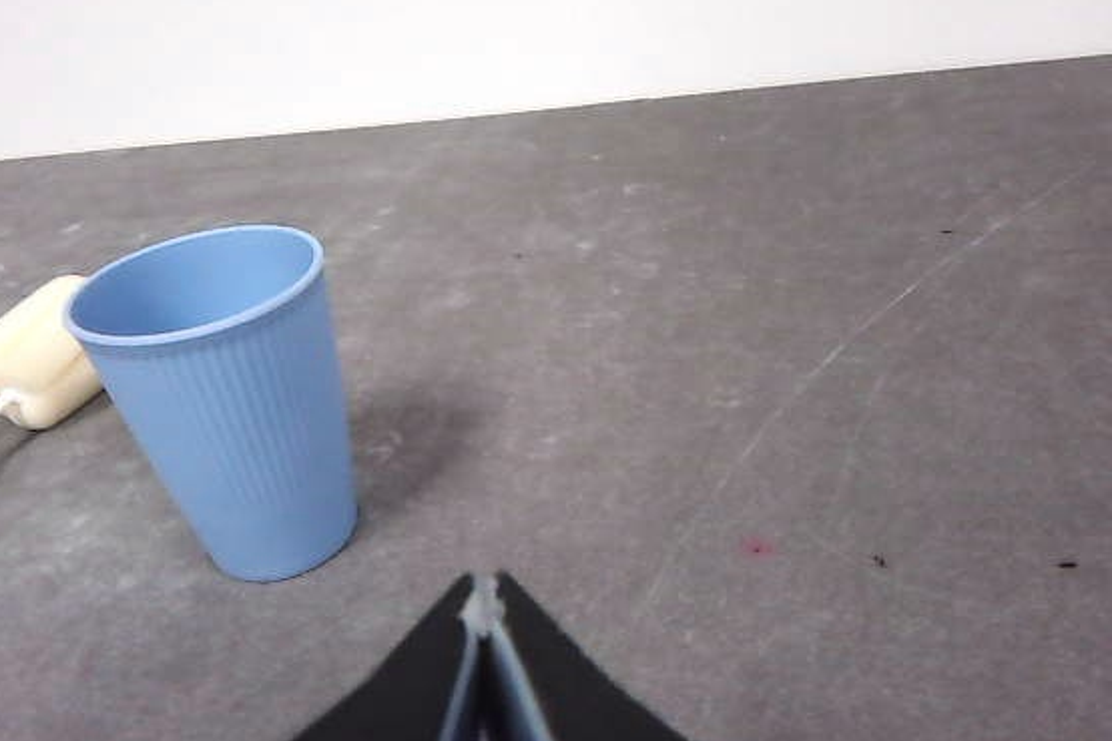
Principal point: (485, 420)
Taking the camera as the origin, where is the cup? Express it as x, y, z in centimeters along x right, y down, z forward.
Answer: -7.5, -2.4, 24.0
